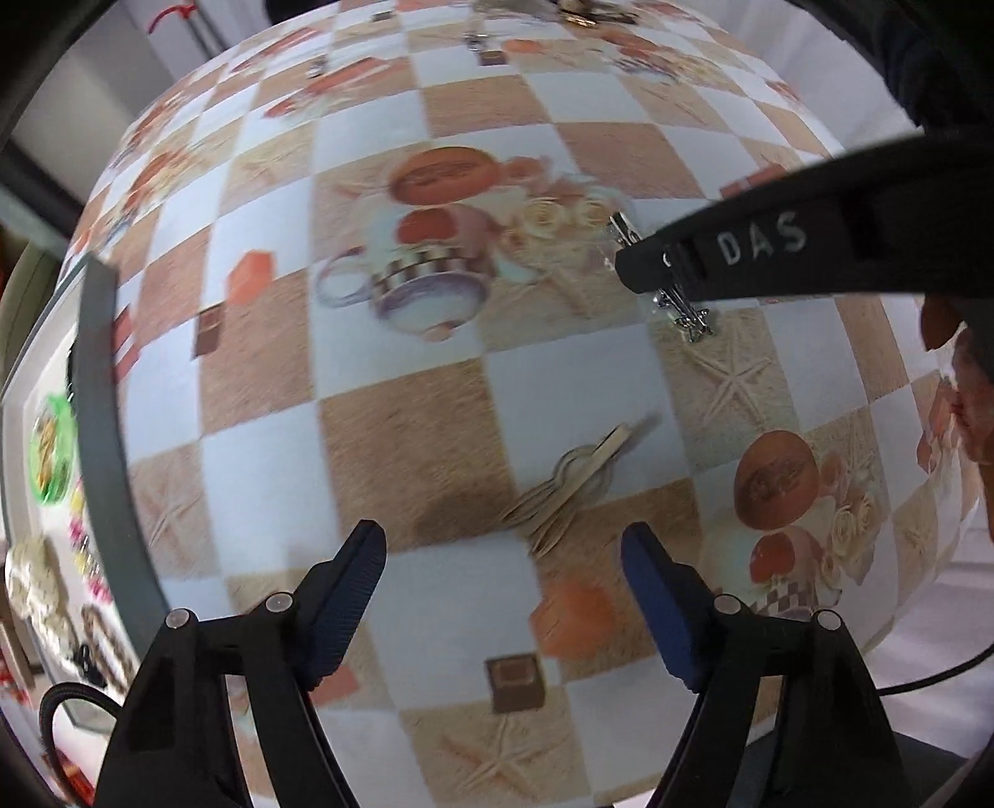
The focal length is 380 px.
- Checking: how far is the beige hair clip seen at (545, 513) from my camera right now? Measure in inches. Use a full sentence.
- The distance between the lens and the beige hair clip seen at (545, 513) is 5.1 in.
